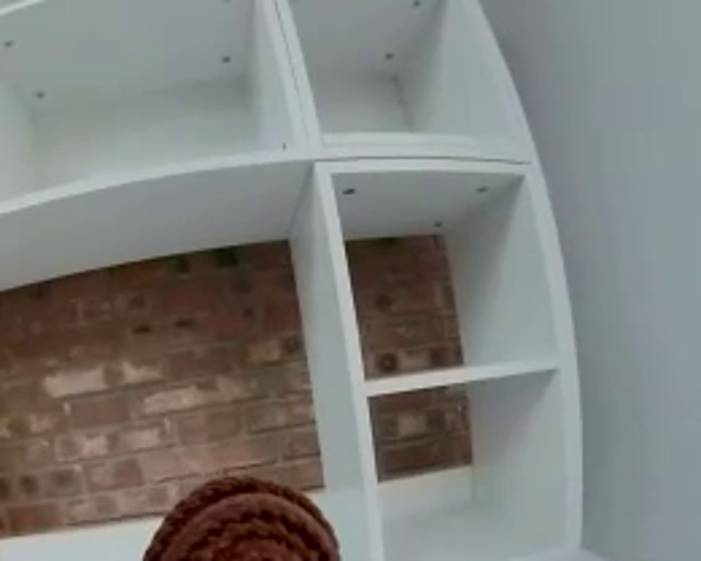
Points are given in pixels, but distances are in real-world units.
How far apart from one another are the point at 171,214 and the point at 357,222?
272mm

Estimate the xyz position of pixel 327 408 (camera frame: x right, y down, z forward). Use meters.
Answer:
(-0.028, 0.174, 0.550)

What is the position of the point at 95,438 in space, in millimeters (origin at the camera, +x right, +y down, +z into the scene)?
(-445, 255, 585)

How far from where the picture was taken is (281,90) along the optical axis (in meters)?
0.510

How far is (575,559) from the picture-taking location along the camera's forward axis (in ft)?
1.452

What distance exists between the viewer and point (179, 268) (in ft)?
2.311

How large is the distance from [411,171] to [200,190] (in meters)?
0.243

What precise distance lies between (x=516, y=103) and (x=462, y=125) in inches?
4.05

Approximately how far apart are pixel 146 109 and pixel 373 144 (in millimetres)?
446

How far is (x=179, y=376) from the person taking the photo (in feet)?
2.153

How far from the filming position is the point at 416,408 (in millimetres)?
776

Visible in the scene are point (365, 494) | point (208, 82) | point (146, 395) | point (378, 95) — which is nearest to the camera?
point (365, 494)

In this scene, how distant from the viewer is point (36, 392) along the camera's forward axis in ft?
1.884

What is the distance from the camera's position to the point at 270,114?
0.589 m

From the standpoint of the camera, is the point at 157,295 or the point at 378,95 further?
the point at 378,95

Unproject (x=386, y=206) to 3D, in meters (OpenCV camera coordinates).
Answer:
(0.050, -0.102, 0.599)

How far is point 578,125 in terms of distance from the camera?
2.640 ft

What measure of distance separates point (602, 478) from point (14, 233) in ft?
3.481

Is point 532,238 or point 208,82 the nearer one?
point 532,238

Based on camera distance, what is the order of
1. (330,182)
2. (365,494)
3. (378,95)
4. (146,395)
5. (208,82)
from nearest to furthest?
(365,494) → (330,182) → (146,395) → (208,82) → (378,95)

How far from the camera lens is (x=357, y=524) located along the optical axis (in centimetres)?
43.5

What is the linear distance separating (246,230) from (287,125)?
0.185 metres

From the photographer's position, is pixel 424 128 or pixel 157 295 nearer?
pixel 157 295
